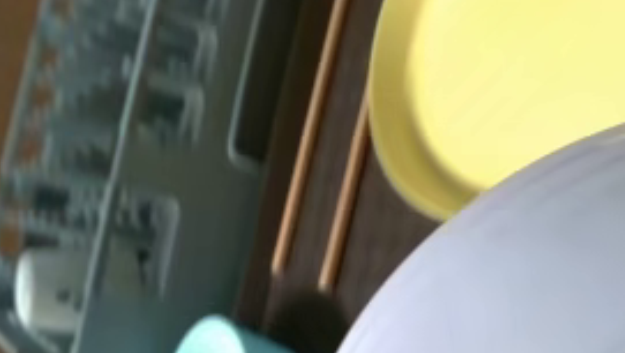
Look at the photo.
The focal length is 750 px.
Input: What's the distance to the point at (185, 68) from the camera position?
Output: The point at (185, 68) sits 46 cm from the camera.
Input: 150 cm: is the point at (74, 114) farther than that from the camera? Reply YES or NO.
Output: NO
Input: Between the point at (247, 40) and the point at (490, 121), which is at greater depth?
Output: Between the point at (247, 40) and the point at (490, 121), the more distant from the lens is the point at (247, 40).
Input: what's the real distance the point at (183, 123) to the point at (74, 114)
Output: The point at (74, 114) lies at a distance from the point at (183, 123) of about 44 cm.
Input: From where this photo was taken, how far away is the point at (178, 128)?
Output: The point at (178, 128) lies at roughly 46 cm from the camera.
